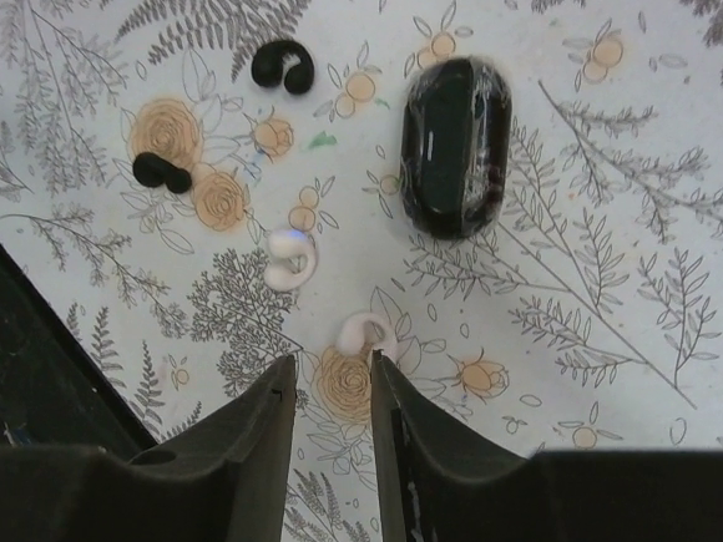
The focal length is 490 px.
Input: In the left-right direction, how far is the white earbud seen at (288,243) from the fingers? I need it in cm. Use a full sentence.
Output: Measured sideways from the fingers, the position of the white earbud seen at (288,243) is 2.0 centimetres left.
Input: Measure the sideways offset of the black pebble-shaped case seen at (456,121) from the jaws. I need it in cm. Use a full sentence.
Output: In the left-right direction, the black pebble-shaped case is displaced from the claw by 4.4 centimetres right.
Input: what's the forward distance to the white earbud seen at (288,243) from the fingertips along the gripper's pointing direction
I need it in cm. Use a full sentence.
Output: The forward distance from the fingertips along the approach axis to the white earbud seen at (288,243) is 7.6 centimetres.
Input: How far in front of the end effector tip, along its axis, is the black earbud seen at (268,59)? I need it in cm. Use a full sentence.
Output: The axial distance from the jaws to the black earbud seen at (268,59) is 13.0 centimetres.
